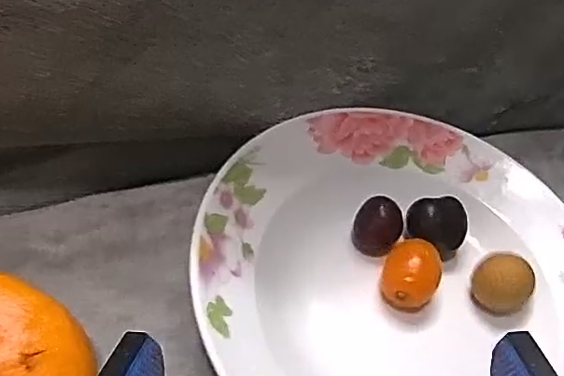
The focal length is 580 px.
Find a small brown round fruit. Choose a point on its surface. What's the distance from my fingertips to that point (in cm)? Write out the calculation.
Where the fingertips would meet: pixel (326, 340), depth ≈ 13.1 cm
Small brown round fruit: pixel (502, 284), depth ≈ 22.8 cm
Ahead = object depth − fingertip depth = 22.8 − 13.1 = 9.7 cm
Right of the fingertips ≈ 7.3 cm
Down from the fingertips ≈ 0.4 cm
Distance = √(ahead² + right² + down²) = √(9.7² + 7.3² + 0.4²) = 12.1 cm
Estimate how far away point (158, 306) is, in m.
0.204
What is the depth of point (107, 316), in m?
0.195
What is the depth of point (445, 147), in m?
0.270
